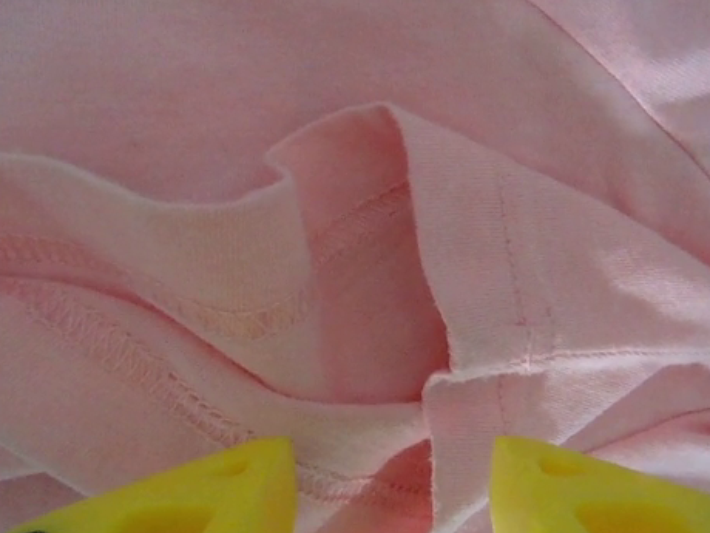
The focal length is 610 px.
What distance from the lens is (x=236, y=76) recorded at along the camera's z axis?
0.363 ft

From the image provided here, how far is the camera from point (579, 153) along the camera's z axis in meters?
0.117

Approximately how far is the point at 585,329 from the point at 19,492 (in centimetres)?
10.9

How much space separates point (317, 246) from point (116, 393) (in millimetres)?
42

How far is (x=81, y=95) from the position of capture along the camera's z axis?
0.369ft

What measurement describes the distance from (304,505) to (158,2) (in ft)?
0.314

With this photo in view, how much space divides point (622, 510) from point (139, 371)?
0.252 ft

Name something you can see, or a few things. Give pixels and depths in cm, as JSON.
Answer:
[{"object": "pink cloth", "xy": [520, 99], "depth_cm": 11.4}]

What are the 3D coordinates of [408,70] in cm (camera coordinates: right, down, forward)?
(1.0, -3.6, 11.1)

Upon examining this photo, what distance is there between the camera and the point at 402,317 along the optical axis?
0.387 feet

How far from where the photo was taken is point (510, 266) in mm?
109

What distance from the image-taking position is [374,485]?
0.391ft

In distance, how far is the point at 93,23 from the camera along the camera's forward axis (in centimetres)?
11.0

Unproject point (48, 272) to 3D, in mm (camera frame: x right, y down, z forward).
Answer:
(-52, 1, 106)

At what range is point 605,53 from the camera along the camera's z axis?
11.1 cm
